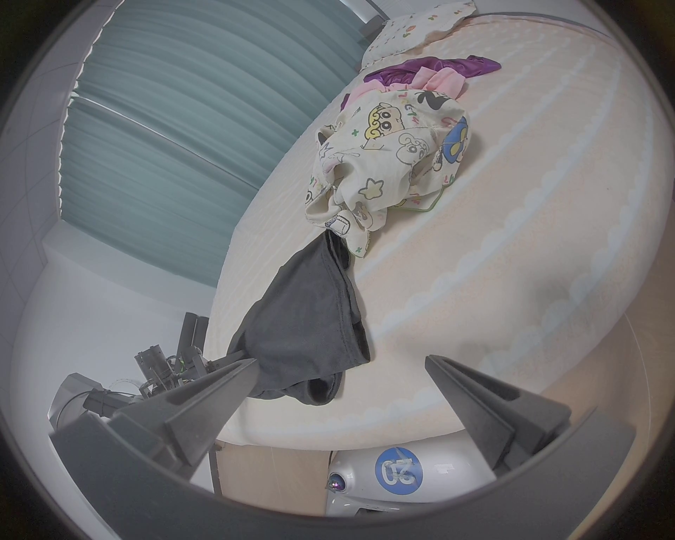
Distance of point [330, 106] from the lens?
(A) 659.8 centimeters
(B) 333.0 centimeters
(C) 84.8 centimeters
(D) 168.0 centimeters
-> C
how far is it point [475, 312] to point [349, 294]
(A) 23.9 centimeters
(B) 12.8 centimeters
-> B
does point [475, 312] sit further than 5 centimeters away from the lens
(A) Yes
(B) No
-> A
